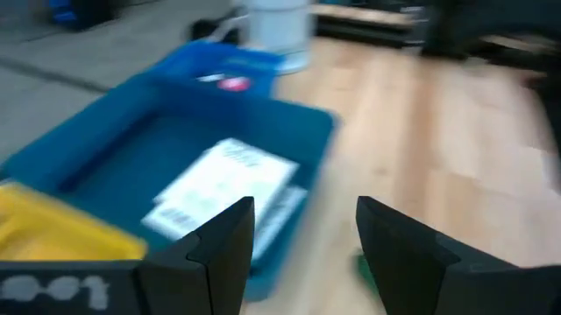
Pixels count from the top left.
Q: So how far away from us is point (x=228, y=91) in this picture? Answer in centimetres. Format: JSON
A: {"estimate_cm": 31.7}
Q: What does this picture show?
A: A blurry view past two black gripper fingers shows a wooden surface with a teal bin holding white items, next to a yellow object and a blue one.
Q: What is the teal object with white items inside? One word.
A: Bin
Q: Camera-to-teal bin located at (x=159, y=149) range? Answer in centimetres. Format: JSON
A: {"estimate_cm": 34.0}
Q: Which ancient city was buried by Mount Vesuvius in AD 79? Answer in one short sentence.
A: Pompeii was buried by the eruption.
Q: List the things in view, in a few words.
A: Teal bin, white items, yellow object, blue object, wooden surface, black gripper fingers
